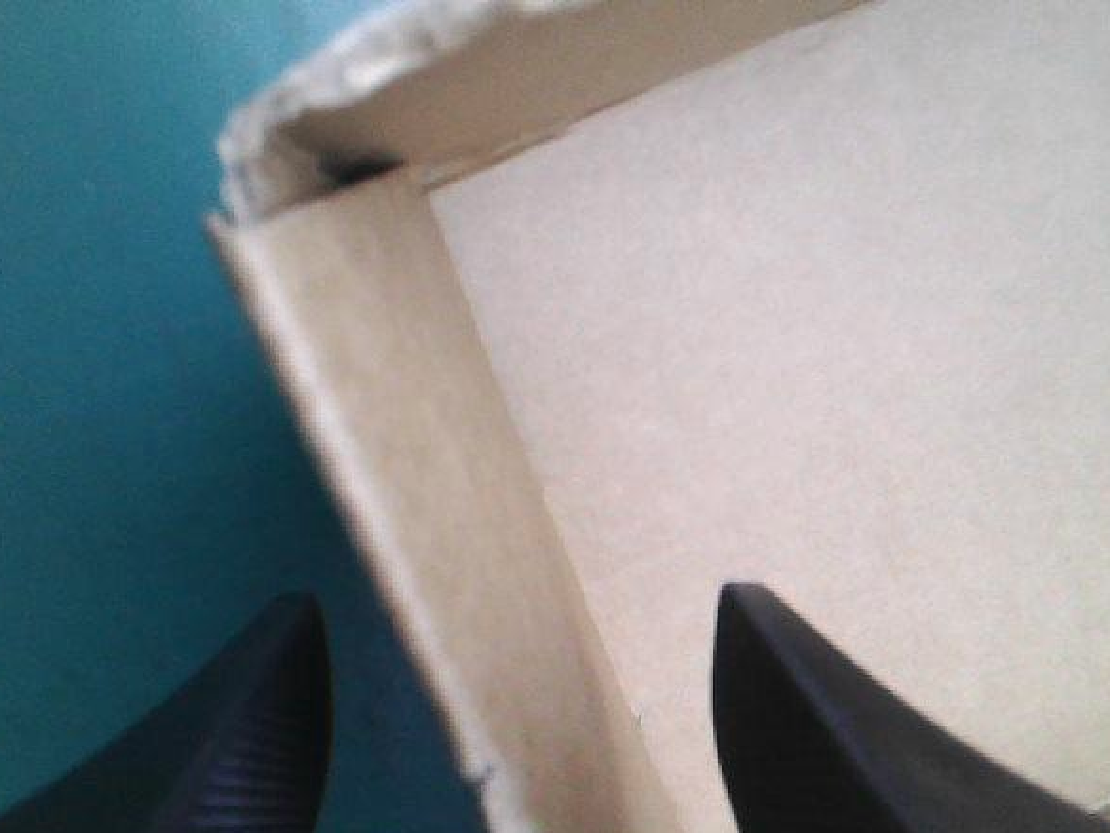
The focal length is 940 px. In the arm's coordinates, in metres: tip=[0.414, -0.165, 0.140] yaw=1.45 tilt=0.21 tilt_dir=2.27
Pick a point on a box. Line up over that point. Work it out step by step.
Box: at (647, 303)
Going straight down, the gripper lands at: (477, 516)
Error right in the image ≈ 0.033 m
Error up in the image ≈ 0.038 m
Image right, in the arm's axes = (cos(yaw), sin(yaw)) = (cos(1.45), sin(1.45)) = (0.121, 0.993)
Image up, in the arm's axes = (-sin(yaw), cos(yaw)) = (-0.993, 0.121)
Move = error right × image right + error up × image up = 0.033 × (0.121, 0.993) + 0.038 × (-0.993, 0.121) = (-0.034, 0.037) m
Target = tip + move = (0.414, -0.165) + (-0.034, 0.037) = (0.380, -0.128) m
Distance to move = √((-0.034)² + 0.037²) = 0.050 m
Lined up to begin with (within 0.02 m)? 0.050 ≥ 0.02, so no
